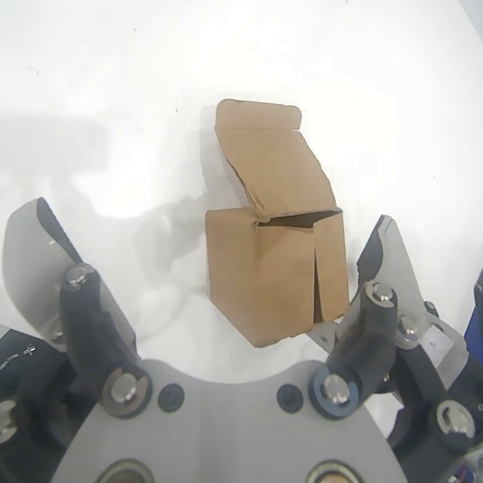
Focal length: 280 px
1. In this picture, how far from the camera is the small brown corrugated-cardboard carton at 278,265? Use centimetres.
18.2 centimetres
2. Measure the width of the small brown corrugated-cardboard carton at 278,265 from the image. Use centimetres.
10.5 centimetres
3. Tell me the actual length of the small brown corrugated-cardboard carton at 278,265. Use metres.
0.177 metres
